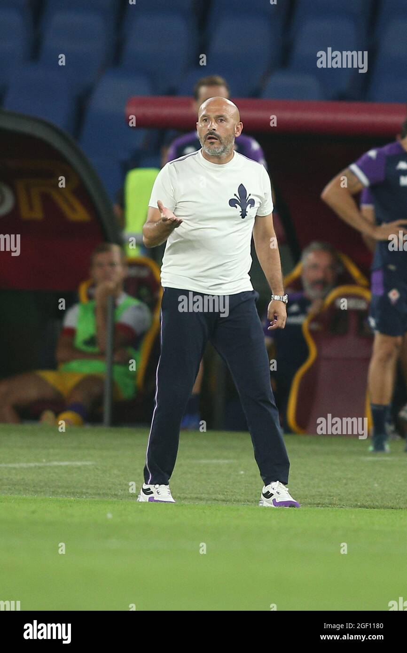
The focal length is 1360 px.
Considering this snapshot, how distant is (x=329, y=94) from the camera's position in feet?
55.8

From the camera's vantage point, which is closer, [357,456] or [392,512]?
[392,512]

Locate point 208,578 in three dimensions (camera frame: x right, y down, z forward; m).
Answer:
(0.01, 0.70, 3.78)

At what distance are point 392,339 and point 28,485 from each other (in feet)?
11.1

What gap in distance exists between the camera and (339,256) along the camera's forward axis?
10750 millimetres

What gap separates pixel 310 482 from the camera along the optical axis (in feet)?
23.0

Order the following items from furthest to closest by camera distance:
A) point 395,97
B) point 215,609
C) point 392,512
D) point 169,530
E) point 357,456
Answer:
1. point 395,97
2. point 357,456
3. point 392,512
4. point 169,530
5. point 215,609

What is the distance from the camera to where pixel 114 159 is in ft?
55.4

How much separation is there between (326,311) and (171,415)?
484 cm

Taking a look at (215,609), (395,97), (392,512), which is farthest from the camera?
(395,97)

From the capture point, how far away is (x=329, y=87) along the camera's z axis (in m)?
17.2

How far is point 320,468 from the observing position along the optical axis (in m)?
7.82

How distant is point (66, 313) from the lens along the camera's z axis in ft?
39.4

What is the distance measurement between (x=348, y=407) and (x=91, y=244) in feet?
9.74

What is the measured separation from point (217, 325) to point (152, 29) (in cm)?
1300

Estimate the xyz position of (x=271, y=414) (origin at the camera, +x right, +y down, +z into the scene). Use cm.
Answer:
(29, 37, 580)

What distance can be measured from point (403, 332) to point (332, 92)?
8.55 m

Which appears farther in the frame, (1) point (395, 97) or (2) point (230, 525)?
(1) point (395, 97)

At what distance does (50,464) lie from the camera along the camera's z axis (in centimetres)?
766

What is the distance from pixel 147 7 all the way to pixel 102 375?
8.89 meters

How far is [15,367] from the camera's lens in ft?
40.0

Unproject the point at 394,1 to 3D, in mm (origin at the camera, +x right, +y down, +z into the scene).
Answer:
(2548, -4341, 18125)
